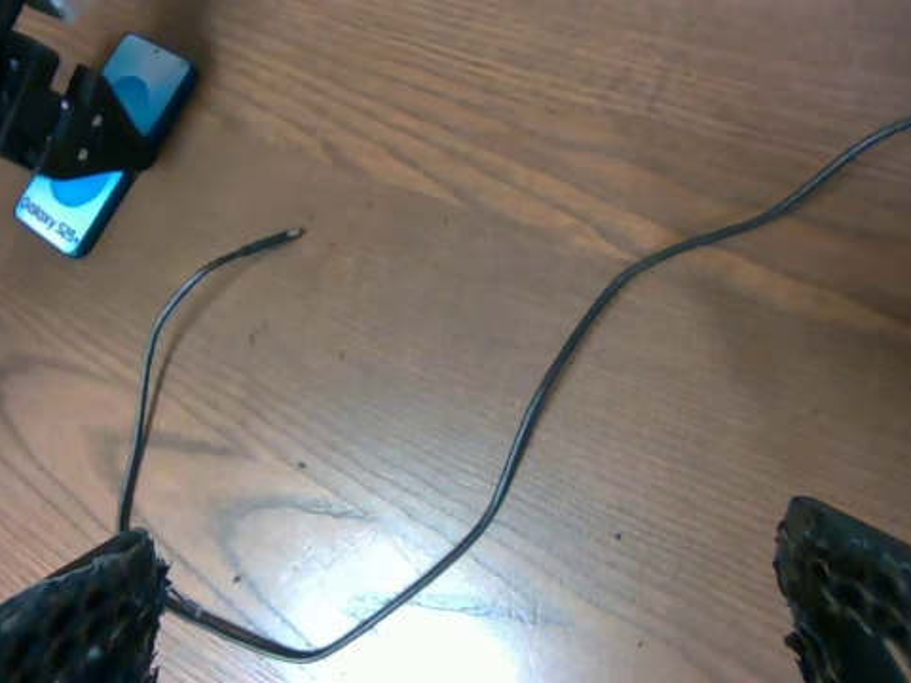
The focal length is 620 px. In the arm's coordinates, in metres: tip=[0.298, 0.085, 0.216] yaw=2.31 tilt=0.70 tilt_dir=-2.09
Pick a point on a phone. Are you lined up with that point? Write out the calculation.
Phone: at (67, 207)
Spot straight below the gripper: (560, 509)
Gap right in the image ≈ -0.320 m
Gap up in the image ≈ 0.190 m
Image right, in the arm's axes = (cos(yaw), sin(yaw)) = (cos(2.31), sin(2.31)) = (-0.674, 0.739)
Image up, in the arm's axes = (-sin(yaw), cos(yaw)) = (-0.739, -0.674)
Move = gap right × image right + gap up × image up = -0.320 × (-0.674, 0.739) + 0.190 × (-0.739, -0.674) = (0.075, -0.365) m
Target = tip + move = (0.298, 0.085) + (0.075, -0.365) = (0.373, -0.280) m
Length of the move = √(0.075² + (-0.365)²) = 0.373 m
Lined up (within 0.02 m)? 0.373 ≥ 0.02, so no
